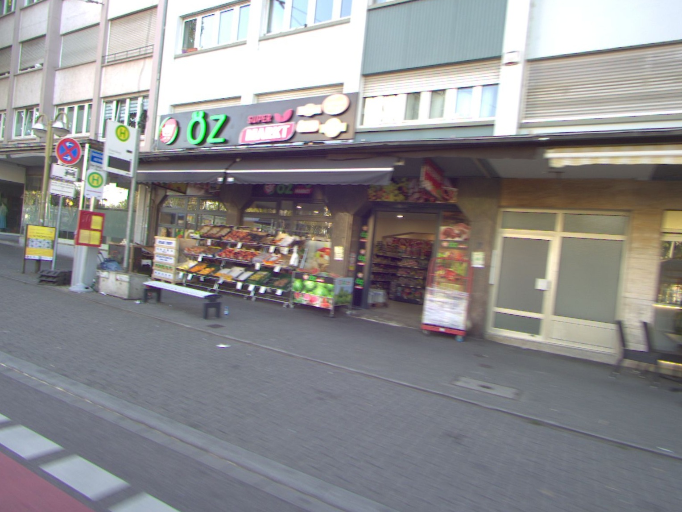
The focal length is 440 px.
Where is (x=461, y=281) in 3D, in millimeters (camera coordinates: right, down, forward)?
(2406, 500, 8905)

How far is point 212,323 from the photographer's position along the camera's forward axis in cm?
797

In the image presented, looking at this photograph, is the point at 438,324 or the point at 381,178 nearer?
the point at 381,178

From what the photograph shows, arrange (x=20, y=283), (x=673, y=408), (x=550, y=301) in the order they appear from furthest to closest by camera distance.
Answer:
(x=20, y=283), (x=550, y=301), (x=673, y=408)

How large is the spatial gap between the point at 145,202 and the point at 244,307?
6960mm

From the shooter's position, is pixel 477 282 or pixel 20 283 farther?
pixel 20 283

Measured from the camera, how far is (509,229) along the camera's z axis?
920 centimetres

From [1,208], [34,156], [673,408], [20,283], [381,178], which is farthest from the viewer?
[1,208]

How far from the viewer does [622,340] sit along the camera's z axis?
695 centimetres

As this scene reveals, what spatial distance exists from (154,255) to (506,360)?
10.9m

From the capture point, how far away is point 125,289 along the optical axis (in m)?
9.23

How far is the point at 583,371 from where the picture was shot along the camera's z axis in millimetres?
7252

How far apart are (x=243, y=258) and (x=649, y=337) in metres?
8.48

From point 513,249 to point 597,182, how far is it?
1871mm

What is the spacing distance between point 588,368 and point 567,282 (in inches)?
67.6

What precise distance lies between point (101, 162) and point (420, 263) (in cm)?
948

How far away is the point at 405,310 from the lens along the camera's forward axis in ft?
38.9

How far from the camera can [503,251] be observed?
9243mm

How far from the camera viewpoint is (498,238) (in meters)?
9.25

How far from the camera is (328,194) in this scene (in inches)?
433

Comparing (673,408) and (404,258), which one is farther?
(404,258)

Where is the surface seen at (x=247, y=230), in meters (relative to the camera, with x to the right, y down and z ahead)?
(-2.74, -0.72, 12.73)

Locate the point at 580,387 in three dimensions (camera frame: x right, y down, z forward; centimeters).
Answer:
(335, 177, 631)
